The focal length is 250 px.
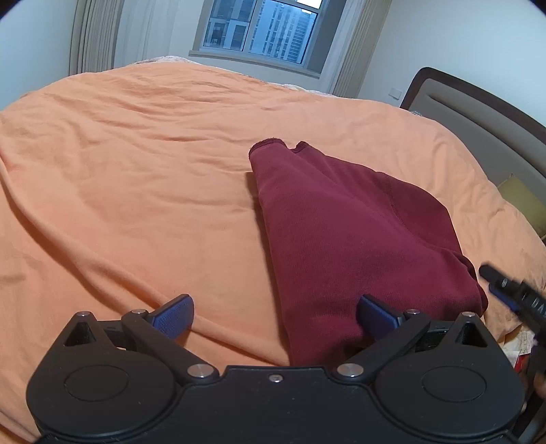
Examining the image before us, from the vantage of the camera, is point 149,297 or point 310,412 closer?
point 310,412

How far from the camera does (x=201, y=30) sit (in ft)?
6.630

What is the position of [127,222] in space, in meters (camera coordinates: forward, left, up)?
(0.190, 0.128, 0.011)

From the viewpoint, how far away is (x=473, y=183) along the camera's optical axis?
570 mm

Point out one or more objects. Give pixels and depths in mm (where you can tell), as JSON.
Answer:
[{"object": "maroon garment", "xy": [341, 232]}, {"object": "orange bedspread", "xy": [136, 170], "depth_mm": 246}, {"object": "window", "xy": [262, 30]}]

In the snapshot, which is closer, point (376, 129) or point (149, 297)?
point (149, 297)

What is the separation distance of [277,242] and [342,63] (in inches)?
117.62

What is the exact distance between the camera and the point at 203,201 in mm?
244

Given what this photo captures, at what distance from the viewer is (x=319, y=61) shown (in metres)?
2.824

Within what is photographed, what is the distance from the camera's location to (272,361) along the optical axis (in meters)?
0.138

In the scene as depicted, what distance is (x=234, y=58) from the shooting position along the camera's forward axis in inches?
91.33

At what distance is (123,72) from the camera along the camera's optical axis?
469mm

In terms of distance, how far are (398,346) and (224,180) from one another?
0.256 meters

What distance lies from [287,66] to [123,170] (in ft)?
10.105

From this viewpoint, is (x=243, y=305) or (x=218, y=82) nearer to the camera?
(x=243, y=305)

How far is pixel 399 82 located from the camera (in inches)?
77.95

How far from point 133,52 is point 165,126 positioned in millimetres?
2604

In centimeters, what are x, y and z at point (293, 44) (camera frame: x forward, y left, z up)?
(282.7, -21.4, 266.0)
